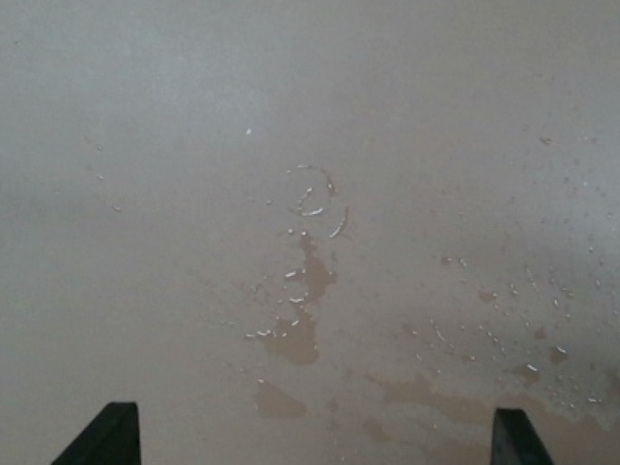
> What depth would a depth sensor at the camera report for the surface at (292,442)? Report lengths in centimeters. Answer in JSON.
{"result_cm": 56.1}
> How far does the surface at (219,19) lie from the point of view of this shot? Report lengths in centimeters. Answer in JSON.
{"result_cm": 52.1}
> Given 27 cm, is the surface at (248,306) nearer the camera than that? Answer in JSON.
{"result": false}
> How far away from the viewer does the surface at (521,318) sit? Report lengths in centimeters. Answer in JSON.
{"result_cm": 52.6}
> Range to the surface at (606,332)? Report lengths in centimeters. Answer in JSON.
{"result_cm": 52.0}
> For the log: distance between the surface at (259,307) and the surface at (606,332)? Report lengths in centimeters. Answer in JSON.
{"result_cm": 31.2}
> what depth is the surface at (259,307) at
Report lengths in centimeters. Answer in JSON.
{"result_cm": 54.8}
